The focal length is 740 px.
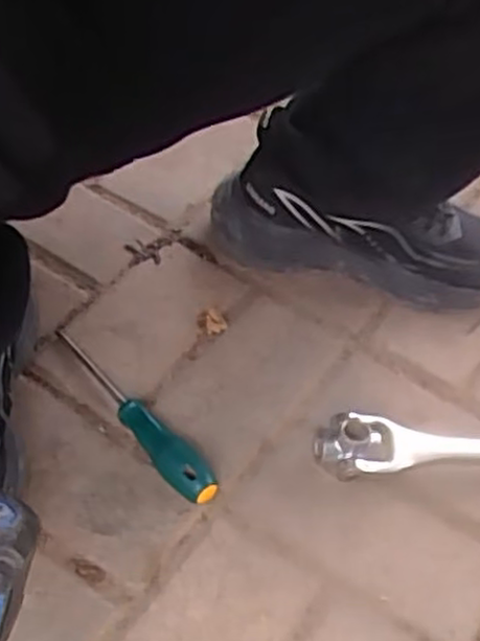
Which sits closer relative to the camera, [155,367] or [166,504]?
[166,504]

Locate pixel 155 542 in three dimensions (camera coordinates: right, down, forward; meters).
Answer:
(-0.059, 0.154, 0.490)

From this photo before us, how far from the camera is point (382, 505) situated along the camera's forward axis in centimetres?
52.8

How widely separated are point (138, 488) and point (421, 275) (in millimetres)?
302

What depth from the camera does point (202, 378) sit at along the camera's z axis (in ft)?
1.935

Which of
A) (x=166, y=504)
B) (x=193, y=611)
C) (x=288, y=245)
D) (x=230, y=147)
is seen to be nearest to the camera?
(x=193, y=611)

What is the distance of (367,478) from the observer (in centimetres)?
53.9

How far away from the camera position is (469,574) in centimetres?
50.5

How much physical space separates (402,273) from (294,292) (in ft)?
0.300

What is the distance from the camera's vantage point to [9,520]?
1.087ft

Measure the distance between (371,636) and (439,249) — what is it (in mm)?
326

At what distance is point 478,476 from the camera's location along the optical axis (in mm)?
564

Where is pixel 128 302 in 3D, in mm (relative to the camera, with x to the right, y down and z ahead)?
(-96, -12, 641)

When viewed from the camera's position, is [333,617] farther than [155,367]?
No

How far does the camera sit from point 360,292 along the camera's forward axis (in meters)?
0.679

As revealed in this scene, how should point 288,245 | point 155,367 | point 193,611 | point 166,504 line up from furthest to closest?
point 288,245 > point 155,367 > point 166,504 > point 193,611

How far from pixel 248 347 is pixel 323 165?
147 millimetres

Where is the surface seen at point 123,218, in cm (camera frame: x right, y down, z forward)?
(-10.7, -8.8, 70.5)

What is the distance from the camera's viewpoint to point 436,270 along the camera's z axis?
0.647m

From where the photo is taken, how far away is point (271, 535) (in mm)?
504

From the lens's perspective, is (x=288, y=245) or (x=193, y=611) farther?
(x=288, y=245)

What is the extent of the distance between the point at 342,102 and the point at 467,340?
236 millimetres

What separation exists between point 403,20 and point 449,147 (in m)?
0.104
